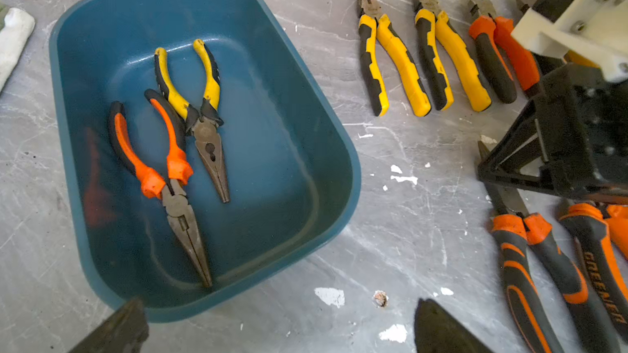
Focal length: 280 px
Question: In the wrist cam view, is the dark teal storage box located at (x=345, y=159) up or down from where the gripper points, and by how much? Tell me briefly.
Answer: Just 0.6 centimetres up.

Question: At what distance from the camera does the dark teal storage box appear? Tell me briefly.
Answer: Roughly 18.0 centimetres from the viewpoint.

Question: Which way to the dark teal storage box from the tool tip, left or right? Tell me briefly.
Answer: From what I can see, right.

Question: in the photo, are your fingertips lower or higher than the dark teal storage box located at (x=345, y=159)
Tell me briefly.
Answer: In the photo, the fingertips appear lower than the dark teal storage box located at (x=345, y=159).

